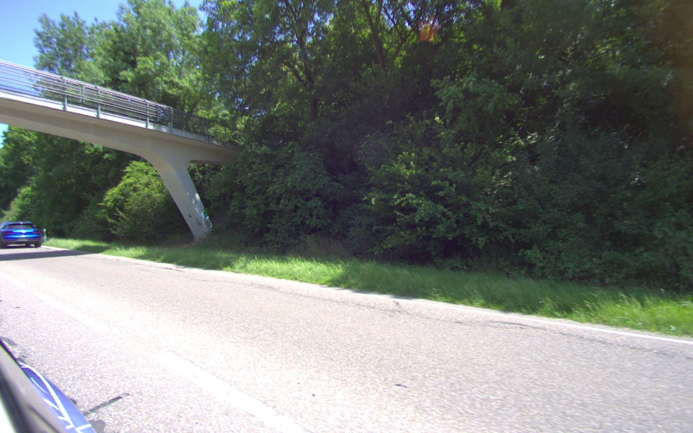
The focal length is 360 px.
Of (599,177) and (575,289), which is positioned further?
(599,177)

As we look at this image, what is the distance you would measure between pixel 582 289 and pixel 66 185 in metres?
50.9

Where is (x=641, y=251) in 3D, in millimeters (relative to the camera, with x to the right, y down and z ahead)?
(6172, 720, 7685)

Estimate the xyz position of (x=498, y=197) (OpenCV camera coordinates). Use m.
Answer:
(4.38, -0.54, 10.51)

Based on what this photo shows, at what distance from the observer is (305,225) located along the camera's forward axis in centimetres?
1610

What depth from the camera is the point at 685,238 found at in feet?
24.2

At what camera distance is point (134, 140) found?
57.2 ft

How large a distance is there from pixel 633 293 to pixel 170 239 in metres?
22.7

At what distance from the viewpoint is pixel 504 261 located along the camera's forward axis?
9561 millimetres

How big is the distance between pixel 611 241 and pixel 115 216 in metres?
26.6

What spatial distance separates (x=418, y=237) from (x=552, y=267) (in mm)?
3468

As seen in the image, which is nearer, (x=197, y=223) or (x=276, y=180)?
(x=276, y=180)

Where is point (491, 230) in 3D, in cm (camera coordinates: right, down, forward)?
(427, 41, 1072)

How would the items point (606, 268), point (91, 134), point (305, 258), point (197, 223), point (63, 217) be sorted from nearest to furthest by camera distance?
point (606, 268), point (305, 258), point (91, 134), point (197, 223), point (63, 217)

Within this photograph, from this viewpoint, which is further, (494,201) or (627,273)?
(494,201)

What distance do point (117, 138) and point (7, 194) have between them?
2623 inches

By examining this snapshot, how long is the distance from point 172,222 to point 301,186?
12.8 meters

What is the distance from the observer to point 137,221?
74.1 feet

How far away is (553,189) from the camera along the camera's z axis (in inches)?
353

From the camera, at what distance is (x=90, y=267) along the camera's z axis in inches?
486

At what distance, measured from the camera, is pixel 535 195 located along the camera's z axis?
9.24 meters

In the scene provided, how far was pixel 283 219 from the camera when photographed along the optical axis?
15731 mm

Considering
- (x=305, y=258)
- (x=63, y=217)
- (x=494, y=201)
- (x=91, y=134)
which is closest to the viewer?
(x=494, y=201)
